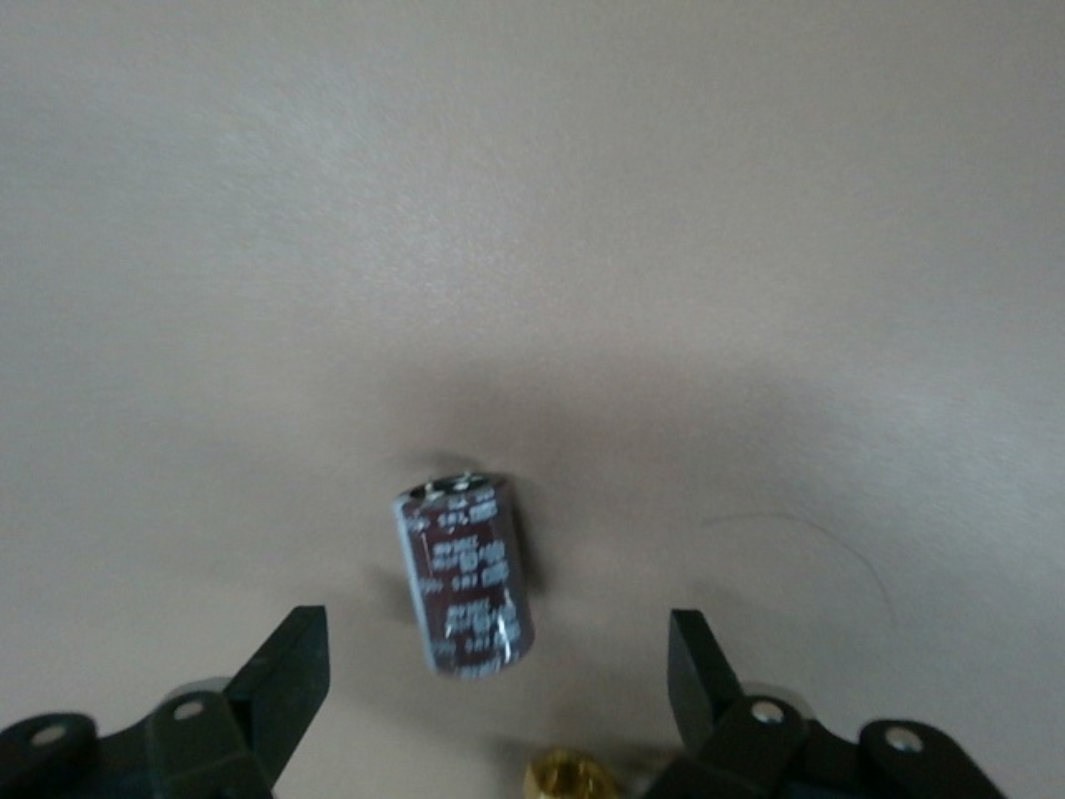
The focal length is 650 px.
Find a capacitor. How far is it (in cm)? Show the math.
Location: (456, 520)
Edges: (412, 587), (519, 565)
Size in the image = sqrt((519 - 412)^2 + (587 - 565)^2) = 109 px
Real size: about 2.8 cm
Depth = focal length * real size / size in the image = 650 * 2.8 / 109 = 16.7 cm
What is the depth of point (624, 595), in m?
0.187
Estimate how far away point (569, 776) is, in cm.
18.4
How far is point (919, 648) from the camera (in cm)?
18.8
